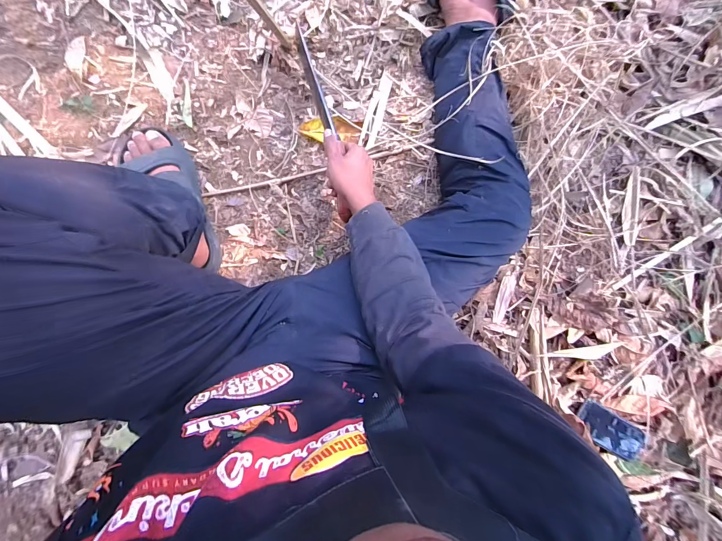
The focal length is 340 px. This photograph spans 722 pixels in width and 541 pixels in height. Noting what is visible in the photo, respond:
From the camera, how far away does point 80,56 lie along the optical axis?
564 millimetres

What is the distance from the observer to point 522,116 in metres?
0.656

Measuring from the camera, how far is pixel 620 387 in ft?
2.238

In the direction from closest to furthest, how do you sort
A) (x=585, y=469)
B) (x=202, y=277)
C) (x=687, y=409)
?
(x=585, y=469) < (x=202, y=277) < (x=687, y=409)

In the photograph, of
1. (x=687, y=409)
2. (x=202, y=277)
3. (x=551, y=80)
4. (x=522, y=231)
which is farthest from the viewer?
(x=687, y=409)

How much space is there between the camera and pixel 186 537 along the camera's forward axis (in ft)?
0.622

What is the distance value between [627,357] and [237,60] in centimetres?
95.3

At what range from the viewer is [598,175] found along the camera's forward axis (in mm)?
707

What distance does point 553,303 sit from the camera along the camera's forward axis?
0.658 m

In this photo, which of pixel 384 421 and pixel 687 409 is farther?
pixel 687 409

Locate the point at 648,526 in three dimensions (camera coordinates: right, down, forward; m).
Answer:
(0.580, 0.516, 0.683)

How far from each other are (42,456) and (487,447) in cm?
70.3

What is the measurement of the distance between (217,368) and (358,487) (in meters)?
0.248

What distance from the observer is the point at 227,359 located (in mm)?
400

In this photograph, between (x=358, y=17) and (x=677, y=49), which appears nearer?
(x=358, y=17)

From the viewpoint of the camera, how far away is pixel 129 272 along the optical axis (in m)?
0.278

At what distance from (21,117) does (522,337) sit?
3.114 feet

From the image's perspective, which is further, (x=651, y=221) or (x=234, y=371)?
(x=651, y=221)

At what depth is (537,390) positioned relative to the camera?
2.163 feet

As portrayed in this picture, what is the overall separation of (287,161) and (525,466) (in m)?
0.592

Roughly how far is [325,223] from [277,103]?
0.244 meters

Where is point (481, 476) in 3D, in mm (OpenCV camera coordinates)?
(81, 138, 228)

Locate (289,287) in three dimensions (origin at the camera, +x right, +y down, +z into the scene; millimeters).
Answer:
(-100, 24, 472)
